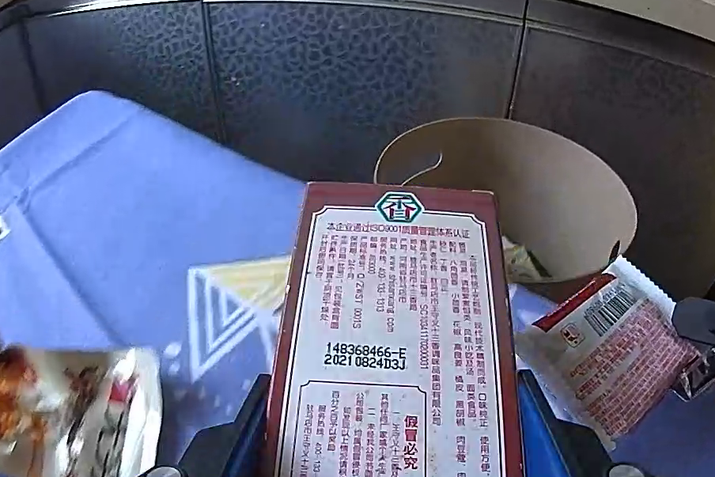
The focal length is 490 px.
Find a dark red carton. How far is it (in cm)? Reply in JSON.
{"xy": [395, 395], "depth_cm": 10.4}
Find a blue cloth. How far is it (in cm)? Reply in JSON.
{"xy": [105, 221], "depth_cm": 26.3}
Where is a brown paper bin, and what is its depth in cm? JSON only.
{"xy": [558, 196], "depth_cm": 44.0}
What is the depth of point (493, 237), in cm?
13.2
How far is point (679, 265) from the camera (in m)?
0.60
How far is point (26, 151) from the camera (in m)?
0.31
